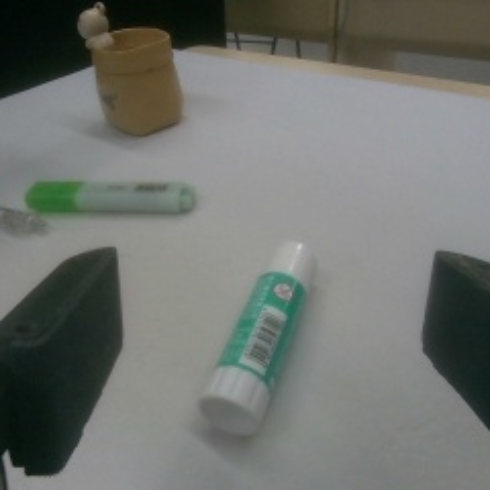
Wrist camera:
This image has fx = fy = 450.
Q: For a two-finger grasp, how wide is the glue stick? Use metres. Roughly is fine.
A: roughly 0.02 meters
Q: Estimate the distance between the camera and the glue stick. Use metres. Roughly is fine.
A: roughly 0.18 meters
